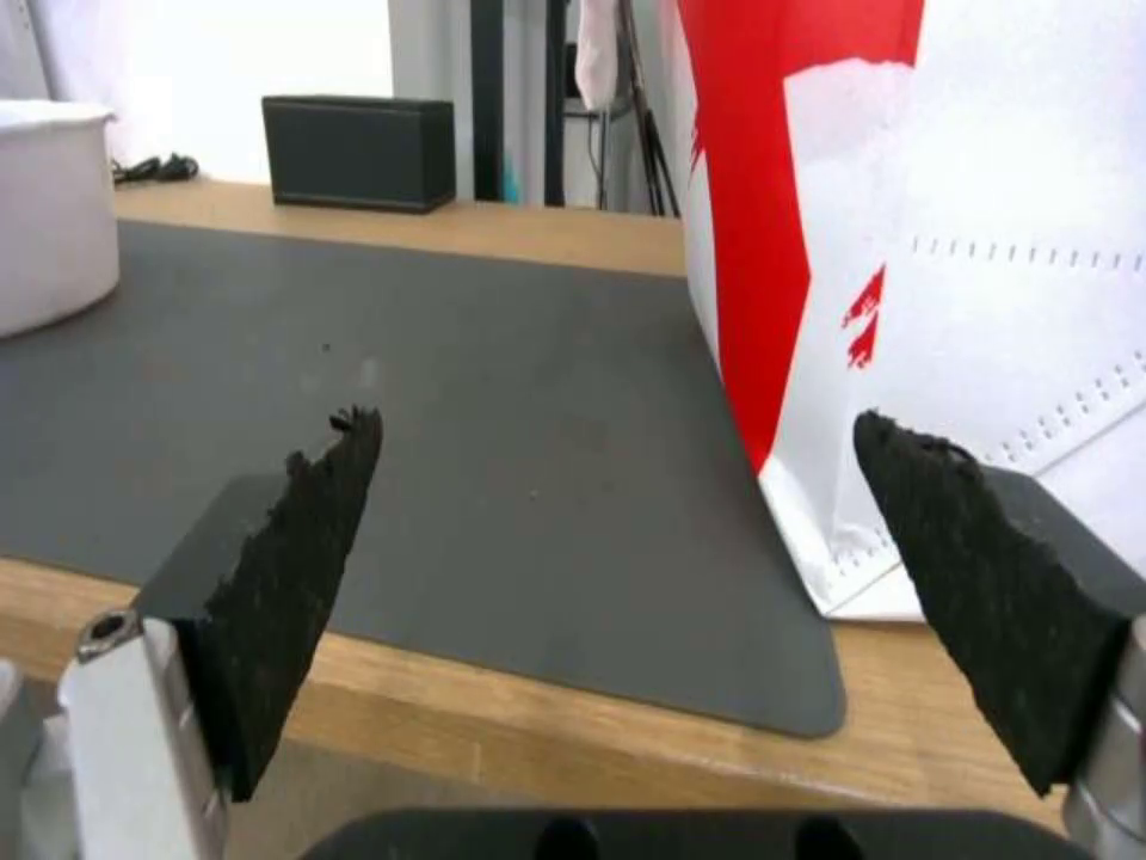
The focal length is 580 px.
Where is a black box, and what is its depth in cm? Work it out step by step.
Pixel: (340, 151)
Endpoints: (268, 149), (454, 158)
Apparent size = √((454 - 268)² + (158 - 149)²) = 186 px
Actual size ≈ 22.8 cm
Depth = focal length · actual size / apparent size = 580 · 22.8 / 186 = 71.1 cm
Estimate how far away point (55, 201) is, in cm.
36.0
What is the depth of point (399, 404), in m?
0.34
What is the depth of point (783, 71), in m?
0.18
